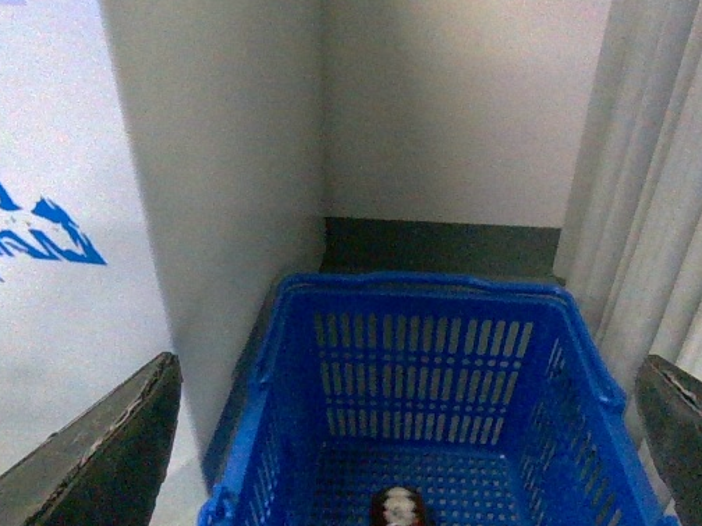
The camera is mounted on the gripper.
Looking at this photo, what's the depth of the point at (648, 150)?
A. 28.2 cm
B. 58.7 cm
B.

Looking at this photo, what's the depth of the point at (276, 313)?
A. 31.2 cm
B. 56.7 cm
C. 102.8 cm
B.

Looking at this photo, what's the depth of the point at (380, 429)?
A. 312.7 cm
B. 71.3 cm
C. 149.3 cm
B.

